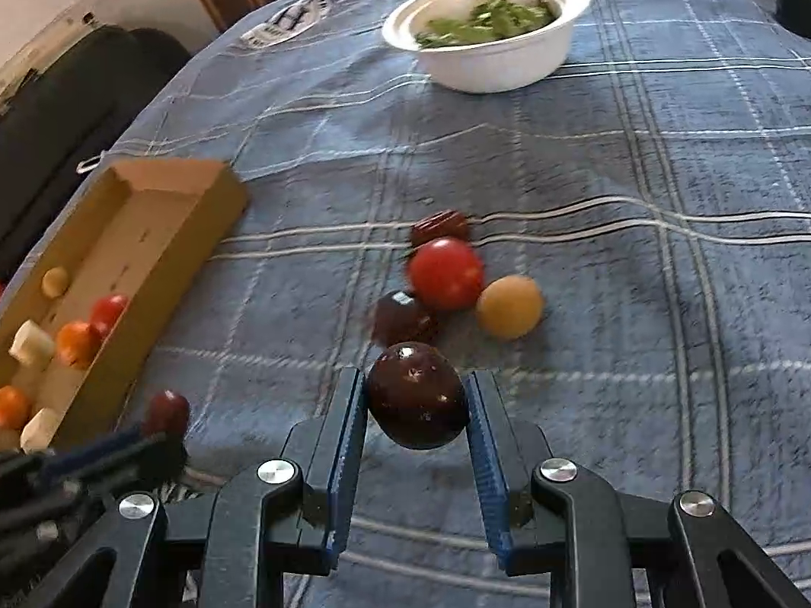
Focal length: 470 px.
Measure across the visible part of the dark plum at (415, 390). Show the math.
Real size ≈ 2.8 cm
Opposite edges: (407, 342), (425, 449)
Size in pixels = √((425 − 407)² + (449 − 342)²) = 109 px
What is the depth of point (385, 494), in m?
0.168
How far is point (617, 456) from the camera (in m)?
0.148
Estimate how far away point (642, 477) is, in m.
0.140
